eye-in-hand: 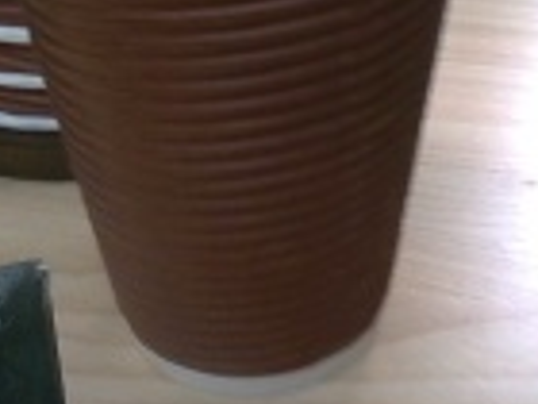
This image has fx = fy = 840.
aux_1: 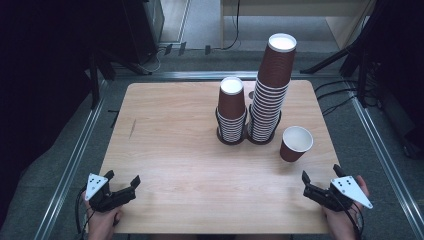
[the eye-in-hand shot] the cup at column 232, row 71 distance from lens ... 134 millimetres
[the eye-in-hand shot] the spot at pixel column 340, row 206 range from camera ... 156 millimetres
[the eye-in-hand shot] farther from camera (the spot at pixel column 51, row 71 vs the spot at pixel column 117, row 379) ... the spot at pixel column 117, row 379
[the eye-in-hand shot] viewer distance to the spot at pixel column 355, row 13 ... 132 millimetres
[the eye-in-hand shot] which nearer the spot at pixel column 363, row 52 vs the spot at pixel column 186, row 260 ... the spot at pixel column 363, row 52
